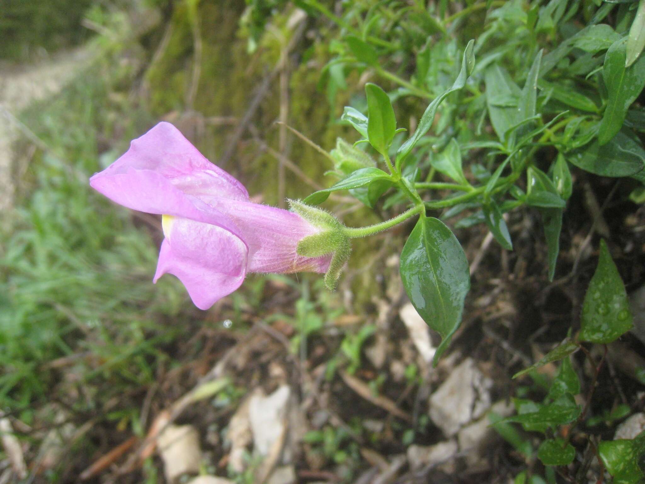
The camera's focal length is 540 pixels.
- How far is it from the pink snapdragon flower at x=204, y=217 over to the green stem at x=382, y=224, in inches?
- 1.0 inches
- Taking 2.1 inches as the threshold, is the pink snapdragon flower at x=204, y=217 beyond it from the camera? (Y/N)
- Y
- Depth reading at point x=204, y=297, in inches?
- 3.4 inches
- point x=457, y=357 further from lens than the green stem at x=382, y=224
(Y/N)
- Y
- How much distance separates the camera from the glossy green leaf at x=435, y=277, in inches?
- 3.1 inches
- how far away is the pink petal at x=177, y=164 from the camera in this shot
(Unit: inches)
- 3.5 inches
- I want to know how far the white stone at x=460, y=398 is from the camera. (Unit: inches)
- 5.7 inches
- depth of point x=404, y=347
(Unit: inches)
- 6.6 inches
